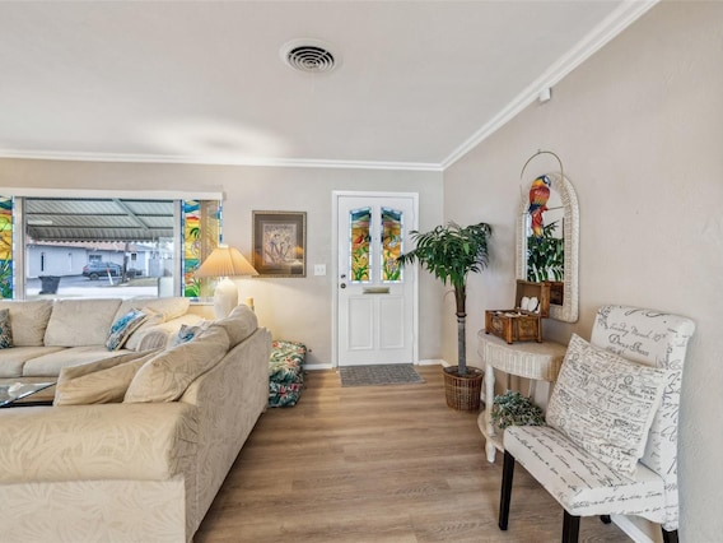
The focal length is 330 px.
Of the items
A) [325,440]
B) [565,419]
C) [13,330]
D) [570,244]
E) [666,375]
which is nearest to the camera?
[666,375]

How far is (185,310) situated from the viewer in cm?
338

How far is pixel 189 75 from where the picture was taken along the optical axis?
2042 millimetres

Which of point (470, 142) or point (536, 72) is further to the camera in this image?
point (470, 142)

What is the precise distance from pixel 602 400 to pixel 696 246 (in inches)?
26.7

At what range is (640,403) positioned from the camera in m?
1.14

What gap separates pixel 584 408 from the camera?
131cm

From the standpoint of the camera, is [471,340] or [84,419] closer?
[84,419]

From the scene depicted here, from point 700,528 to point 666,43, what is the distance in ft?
6.19

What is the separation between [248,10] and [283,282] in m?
2.63

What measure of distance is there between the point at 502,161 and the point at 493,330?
1.35 metres

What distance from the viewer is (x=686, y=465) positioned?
1.25 m

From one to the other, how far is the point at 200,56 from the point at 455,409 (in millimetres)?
2992

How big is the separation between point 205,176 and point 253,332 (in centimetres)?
215

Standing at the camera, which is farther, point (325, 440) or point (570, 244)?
point (325, 440)

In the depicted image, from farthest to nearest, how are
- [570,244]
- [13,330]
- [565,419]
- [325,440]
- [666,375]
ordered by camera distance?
[13,330]
[325,440]
[570,244]
[565,419]
[666,375]

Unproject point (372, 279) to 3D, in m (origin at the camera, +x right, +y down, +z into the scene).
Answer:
(0.13, 0.10, 3.84)

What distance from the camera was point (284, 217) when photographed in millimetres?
3730

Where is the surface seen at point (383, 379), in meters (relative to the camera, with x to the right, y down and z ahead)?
(0.23, 1.12, 3.41)

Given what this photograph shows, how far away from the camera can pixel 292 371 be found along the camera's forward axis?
2849 millimetres

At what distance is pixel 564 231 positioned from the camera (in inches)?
73.3

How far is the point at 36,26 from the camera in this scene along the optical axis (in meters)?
1.64

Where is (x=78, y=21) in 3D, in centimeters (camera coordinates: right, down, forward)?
(-135, -120, 160)
